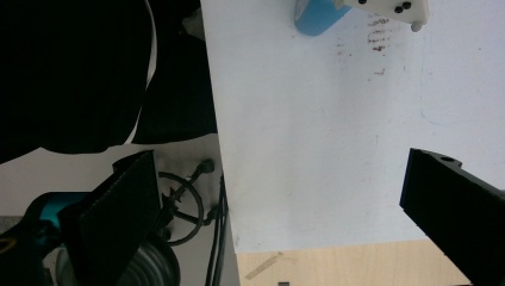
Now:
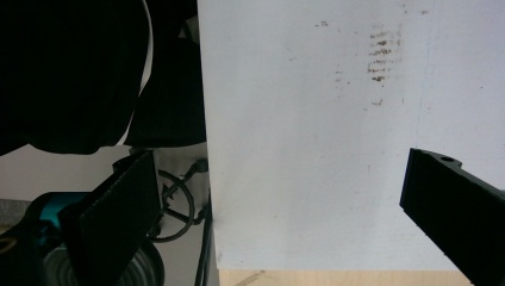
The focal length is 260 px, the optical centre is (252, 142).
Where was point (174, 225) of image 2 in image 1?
[184, 228]
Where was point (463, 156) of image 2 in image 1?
[469, 118]
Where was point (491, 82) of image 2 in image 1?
[489, 43]
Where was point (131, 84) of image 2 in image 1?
[137, 77]
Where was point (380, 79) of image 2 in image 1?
[380, 48]
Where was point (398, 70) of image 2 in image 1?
[397, 39]
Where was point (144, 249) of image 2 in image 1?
[159, 248]
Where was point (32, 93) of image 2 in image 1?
[45, 88]
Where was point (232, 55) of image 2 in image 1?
[236, 37]
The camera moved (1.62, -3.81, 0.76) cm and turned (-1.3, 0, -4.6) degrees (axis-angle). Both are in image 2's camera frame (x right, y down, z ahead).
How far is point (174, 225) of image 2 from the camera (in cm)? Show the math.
Match in image 1: (184, 228)
Lens distortion: small
Corrected for the turn = (184, 228) rotated by (1.3, 0, 4.6) degrees = (178, 216)
Disparity in y = 216 − 225 = -9 px, too small to triangulate
Depth ≈ 123.5 cm
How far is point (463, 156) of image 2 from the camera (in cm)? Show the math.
Match in image 1: (469, 118)
Lens distortion: small
Corrected for the turn = (469, 118) rotated by (1.3, 0, 4.6) degrees = (471, 130)
Disparity in y = 130 − 156 = -26 px
Pixels from centre = 130 − 142 = -12 px
Depth = (focal length × move down − pixels from centre × move ahead) ÷ disparity = (260 × (-3.81) − (-12) × 0.76) ÷ (-26) = (-990.6 − (-9.12)) ÷ (-26) = -981.48 ÷ (-26) = 37.7 cm
